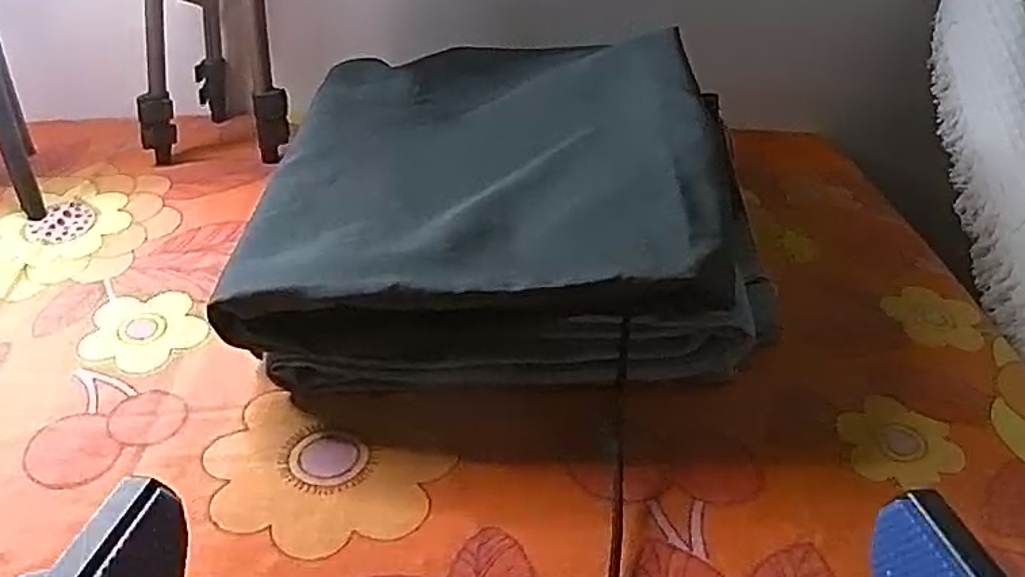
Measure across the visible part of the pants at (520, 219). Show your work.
Physical size ≈ 23.6 cm
Endpoints: (236, 244), (742, 200)
Size in the image = √((742 − 236)² + (244 − 200)²) = 508 px
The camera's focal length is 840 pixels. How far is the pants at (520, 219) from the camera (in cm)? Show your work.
Distance from the camera = focal length × physical size / size in the image = 840 × 23.6 / 508 = 39.0 cm
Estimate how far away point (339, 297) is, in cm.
33.0
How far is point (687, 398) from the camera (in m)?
0.380
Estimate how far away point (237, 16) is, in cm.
60.2
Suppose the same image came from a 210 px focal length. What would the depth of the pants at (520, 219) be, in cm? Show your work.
Distance from the camera = focal length × physical size / size in the image = 210 × 23.6 / 508 = 9.8 cm
